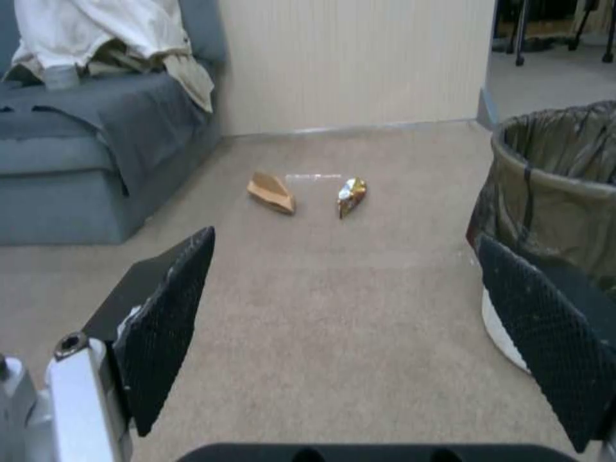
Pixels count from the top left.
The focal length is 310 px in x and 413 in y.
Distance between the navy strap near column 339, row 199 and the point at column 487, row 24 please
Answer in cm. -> I don't see the navy strap anywhere in the frame.
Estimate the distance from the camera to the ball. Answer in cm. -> I can't find the ball in this picture.
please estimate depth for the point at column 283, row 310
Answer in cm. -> 63.9 cm
